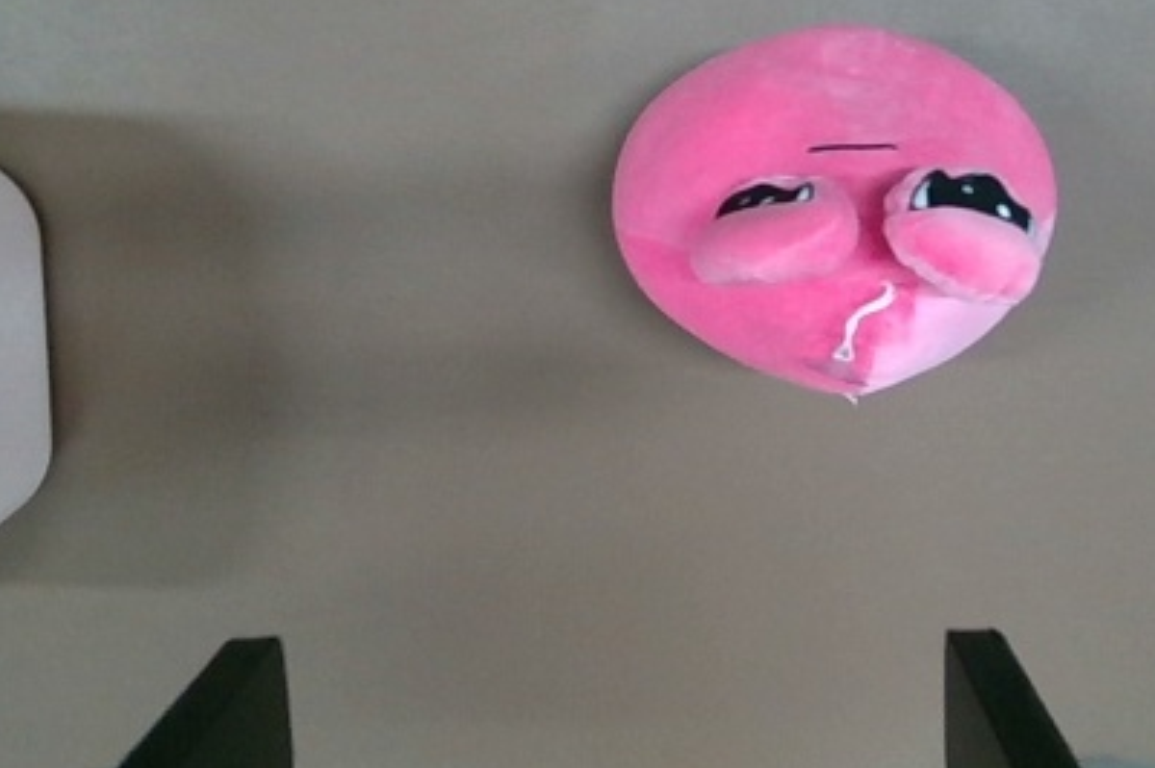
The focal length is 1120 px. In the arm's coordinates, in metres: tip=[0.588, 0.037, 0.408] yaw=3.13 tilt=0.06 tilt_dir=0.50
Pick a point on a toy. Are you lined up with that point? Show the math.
Toy: pixel (835, 215)
Where the gripper would land: (697, 289)
Error right in the image ≈ 0.051 m
Error up in the image ≈ 0.038 m
Image right, in the arm's axes = (cos(yaw), sin(yaw)) = (cos(3.13), sin(3.13)) = (-1.000, 0.012)
Image up, in the arm's axes = (-sin(yaw), cos(yaw)) = (-0.012, -1.000)
Move = error right × image right + error up × image up = 0.051 × (-1.000, 0.012) + 0.038 × (-0.012, -1.000) = (-0.051, -0.037) m
Goal = tip + move = (0.588, 0.037) + (-0.051, -0.037) = (0.537, 0.000) m
Length of the move = √((-0.051)² + (-0.037)²) = 0.063 m
Lined up (within 0.02 m)? 0.063 ≥ 0.02, so no
